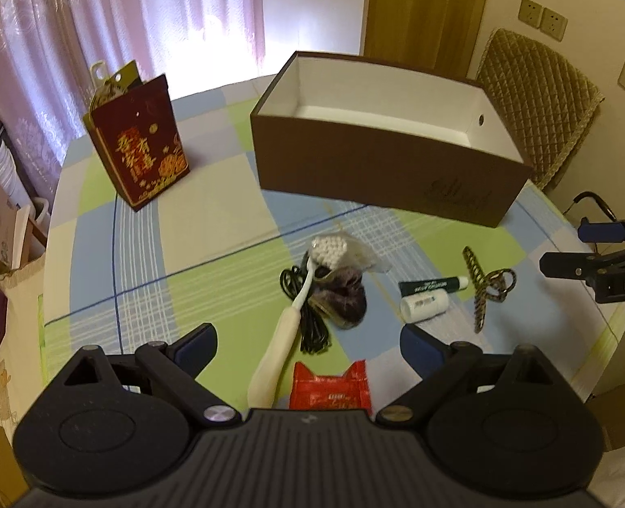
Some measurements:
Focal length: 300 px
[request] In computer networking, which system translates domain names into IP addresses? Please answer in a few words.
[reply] The Domain Name System (DNS)
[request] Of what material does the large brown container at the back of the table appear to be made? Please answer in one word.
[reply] Cardboard
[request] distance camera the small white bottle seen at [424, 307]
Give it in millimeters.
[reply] The scene depth at the small white bottle seen at [424, 307] is 281 mm.
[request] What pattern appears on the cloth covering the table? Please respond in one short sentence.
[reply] The cloth has a plaid pattern of blue, green and pale blocks.
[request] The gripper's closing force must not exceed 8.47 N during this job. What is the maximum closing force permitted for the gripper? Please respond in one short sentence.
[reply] The maximum permitted closing force is 8.47 N.
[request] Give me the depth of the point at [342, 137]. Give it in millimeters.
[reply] The point at [342, 137] is at a depth of 311 mm.
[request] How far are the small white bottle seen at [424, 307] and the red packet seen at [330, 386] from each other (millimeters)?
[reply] The vector from the small white bottle seen at [424, 307] to the red packet seen at [330, 386] has a length of 120 mm.
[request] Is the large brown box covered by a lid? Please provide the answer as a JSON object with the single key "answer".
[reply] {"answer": "no"}
